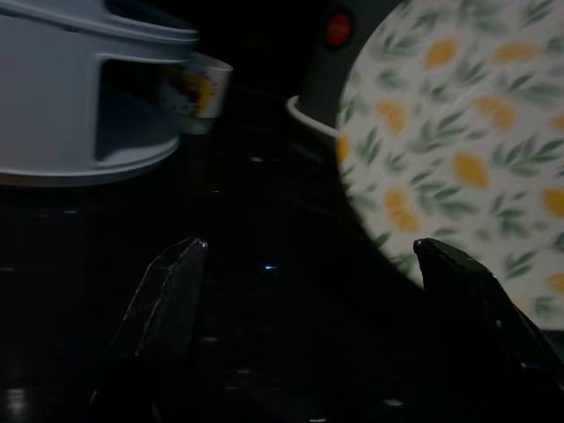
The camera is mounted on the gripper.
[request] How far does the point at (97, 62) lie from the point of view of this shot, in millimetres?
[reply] 229mm.
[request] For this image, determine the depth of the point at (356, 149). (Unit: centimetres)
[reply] 20.1cm.
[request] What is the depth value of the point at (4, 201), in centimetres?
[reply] 21.7cm.
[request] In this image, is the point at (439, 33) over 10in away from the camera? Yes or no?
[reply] No.
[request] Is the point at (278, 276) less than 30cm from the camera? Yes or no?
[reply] Yes.
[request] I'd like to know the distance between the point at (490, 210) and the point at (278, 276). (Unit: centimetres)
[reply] 13.1cm.
